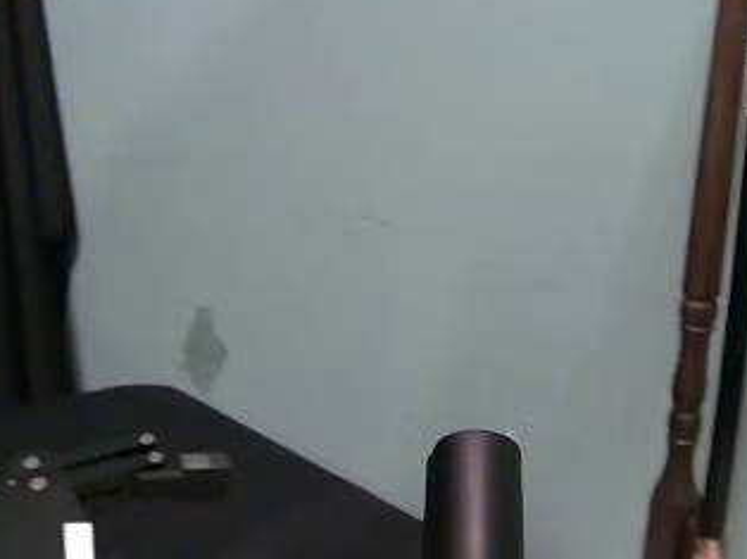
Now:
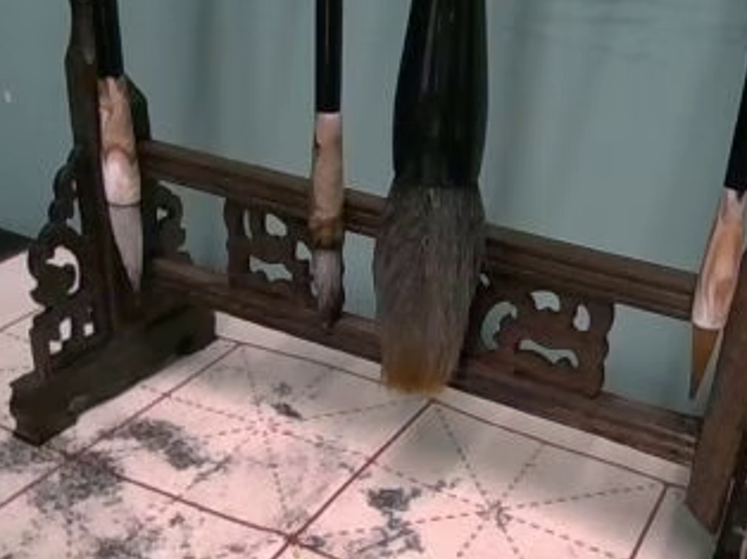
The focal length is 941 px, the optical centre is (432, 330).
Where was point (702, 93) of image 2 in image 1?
out of view
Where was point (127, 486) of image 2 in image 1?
out of view
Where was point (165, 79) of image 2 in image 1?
hidden
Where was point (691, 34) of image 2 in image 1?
out of view
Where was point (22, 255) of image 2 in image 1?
out of view
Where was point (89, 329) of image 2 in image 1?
out of view
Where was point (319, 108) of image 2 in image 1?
out of view
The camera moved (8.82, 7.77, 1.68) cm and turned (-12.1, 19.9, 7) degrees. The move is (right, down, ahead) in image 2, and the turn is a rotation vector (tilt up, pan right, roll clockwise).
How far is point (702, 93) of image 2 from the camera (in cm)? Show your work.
Match in image 1: out of view, so can't triangulate
Estimated depth: about 34.1 cm
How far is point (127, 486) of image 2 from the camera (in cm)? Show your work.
Match in image 1: out of view, so can't triangulate
Estimated depth: about 32.9 cm
